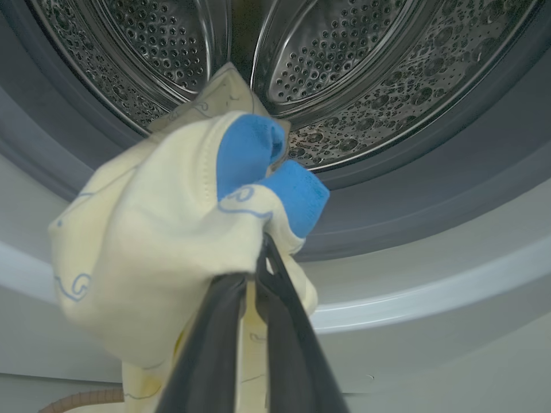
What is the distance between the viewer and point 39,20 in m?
0.142

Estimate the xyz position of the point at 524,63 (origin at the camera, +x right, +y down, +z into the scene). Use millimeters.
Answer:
(157, -90, 177)

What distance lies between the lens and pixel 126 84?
0.399 metres

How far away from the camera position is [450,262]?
23.0 centimetres

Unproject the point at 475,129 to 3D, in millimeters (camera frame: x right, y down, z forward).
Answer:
(132, -51, 191)

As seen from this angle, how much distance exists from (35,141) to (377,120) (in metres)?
0.403

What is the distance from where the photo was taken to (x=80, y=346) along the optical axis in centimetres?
24.1

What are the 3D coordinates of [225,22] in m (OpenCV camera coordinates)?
(-0.071, -0.270, 0.392)

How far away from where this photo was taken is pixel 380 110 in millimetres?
417

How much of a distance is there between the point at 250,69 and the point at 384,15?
222 mm

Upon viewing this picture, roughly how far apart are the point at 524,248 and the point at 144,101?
47.5cm

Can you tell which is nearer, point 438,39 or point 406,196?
point 406,196

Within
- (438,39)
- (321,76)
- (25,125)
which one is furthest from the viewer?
(321,76)

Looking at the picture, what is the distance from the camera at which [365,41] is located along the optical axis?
1.480 ft

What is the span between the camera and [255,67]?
1.467 ft

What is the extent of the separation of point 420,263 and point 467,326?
0.122 m

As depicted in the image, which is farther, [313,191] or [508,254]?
[508,254]

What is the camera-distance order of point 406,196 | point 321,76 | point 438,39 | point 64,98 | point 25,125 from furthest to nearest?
point 321,76, point 438,39, point 406,196, point 64,98, point 25,125

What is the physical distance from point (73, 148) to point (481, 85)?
0.260 meters

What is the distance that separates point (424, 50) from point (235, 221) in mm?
437

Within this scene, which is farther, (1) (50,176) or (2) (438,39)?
(2) (438,39)

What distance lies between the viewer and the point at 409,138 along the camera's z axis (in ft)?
0.747

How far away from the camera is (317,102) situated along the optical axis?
496 mm
